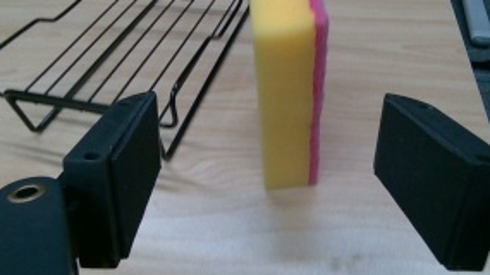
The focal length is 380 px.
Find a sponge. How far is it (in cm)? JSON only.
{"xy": [286, 0], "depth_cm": 15.3}
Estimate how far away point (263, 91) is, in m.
0.161
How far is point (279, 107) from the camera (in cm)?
16.7
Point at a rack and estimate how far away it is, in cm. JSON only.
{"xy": [148, 43], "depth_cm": 33.8}
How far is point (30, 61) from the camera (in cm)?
34.0
